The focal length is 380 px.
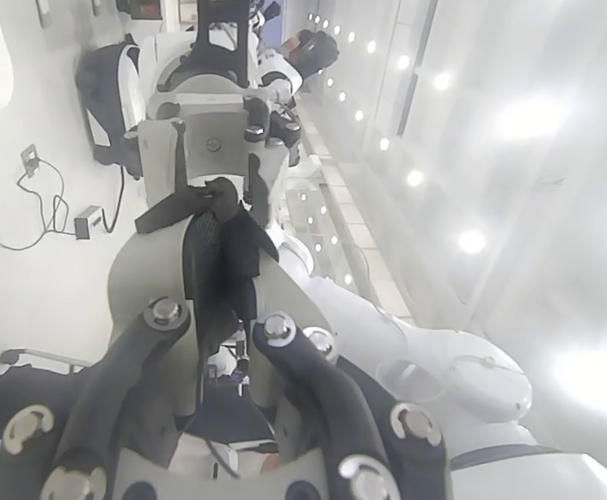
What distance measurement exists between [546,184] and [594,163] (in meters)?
0.412

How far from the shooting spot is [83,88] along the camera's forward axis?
191.9 cm

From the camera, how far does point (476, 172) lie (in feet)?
15.091

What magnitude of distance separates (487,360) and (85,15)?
2.570m

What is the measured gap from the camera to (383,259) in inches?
236.38

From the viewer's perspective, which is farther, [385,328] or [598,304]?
[598,304]

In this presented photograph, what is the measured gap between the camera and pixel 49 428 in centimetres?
6.8

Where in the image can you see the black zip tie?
[163, 218]

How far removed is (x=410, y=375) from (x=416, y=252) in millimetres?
5157

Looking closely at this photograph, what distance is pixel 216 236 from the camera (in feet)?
0.405

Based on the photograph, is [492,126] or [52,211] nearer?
[52,211]

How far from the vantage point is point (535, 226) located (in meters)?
3.972

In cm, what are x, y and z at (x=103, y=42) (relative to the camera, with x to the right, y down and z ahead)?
(-131.4, -136.4, 223.9)

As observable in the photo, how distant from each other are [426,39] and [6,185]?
551.1 cm

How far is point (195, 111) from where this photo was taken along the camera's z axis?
7.87 inches

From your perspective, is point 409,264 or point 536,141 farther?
point 409,264

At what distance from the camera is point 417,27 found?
5.521 metres

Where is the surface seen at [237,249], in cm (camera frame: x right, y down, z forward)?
(-2.2, 0.0, 12.0)
